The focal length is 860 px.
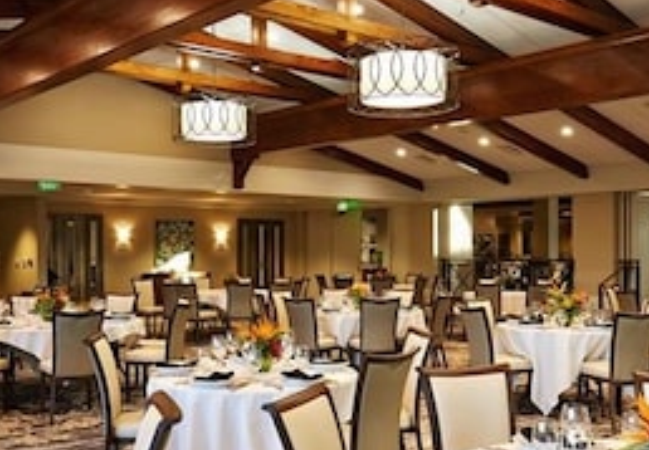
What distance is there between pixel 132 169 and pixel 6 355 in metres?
5.11

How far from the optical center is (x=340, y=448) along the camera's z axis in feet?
9.86

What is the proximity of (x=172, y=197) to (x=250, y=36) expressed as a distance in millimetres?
5817

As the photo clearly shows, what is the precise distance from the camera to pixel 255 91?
40.6 feet

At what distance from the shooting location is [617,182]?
47.2ft

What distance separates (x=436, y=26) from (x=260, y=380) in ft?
22.1

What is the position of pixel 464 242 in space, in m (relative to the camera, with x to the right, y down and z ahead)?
(2.92, 0.42, 18.32)

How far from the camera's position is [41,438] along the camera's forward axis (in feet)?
21.4

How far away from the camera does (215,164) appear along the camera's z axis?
14240 millimetres

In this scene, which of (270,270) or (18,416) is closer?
(18,416)

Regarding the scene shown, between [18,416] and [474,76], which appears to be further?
[474,76]

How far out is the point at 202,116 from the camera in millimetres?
7815

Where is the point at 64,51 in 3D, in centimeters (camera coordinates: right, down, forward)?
(-228, -149, 764)

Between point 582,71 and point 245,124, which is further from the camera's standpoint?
point 582,71

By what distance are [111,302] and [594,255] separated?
346 inches

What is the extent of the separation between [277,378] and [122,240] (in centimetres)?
1297

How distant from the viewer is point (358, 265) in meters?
19.2

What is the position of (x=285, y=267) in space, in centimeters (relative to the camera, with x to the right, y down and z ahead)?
(-90, 101, 1960)

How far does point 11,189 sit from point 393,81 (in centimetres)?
980

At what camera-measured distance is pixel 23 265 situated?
51.5ft

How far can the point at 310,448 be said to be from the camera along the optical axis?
2.77 m

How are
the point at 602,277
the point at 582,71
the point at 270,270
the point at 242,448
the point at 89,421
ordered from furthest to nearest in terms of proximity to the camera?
the point at 270,270
the point at 602,277
the point at 582,71
the point at 89,421
the point at 242,448

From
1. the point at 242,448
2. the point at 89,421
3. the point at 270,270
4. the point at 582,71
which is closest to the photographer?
the point at 242,448
